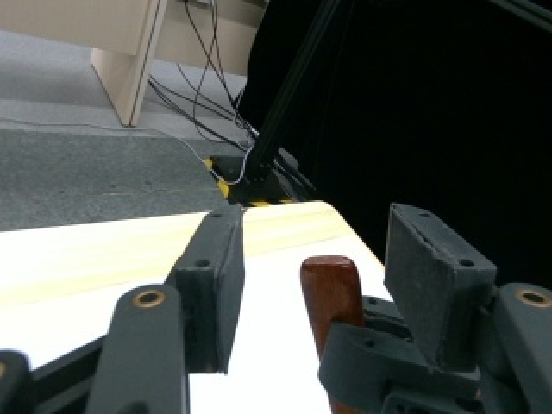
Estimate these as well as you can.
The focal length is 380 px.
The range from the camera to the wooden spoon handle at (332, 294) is 10 centimetres.
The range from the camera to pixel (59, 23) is 130 centimetres.
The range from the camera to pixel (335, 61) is 140 centimetres.
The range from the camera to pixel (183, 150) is 175 centimetres.
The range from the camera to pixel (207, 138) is 192 centimetres.
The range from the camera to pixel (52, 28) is 130 centimetres.
